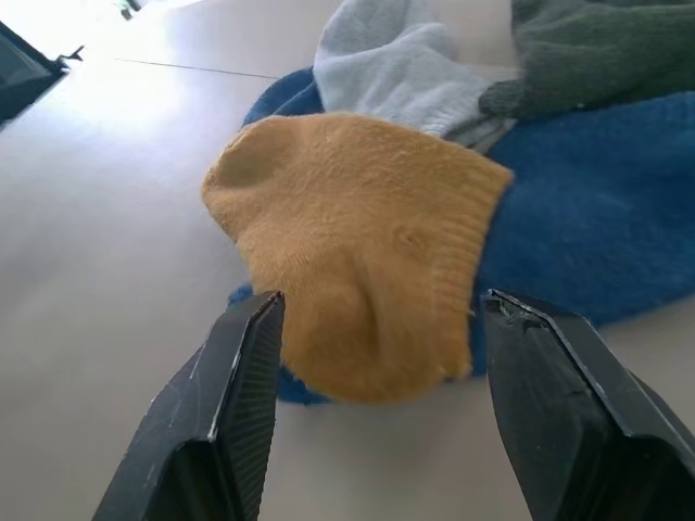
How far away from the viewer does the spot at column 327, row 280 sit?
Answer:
4.9 in
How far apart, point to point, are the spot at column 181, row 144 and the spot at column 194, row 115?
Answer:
1.3 in
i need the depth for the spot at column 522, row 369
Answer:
3.0 in
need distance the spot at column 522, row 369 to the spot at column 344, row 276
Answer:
2.4 in
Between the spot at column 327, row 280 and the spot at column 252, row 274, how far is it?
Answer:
1.2 in
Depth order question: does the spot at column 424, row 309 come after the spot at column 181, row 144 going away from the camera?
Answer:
no
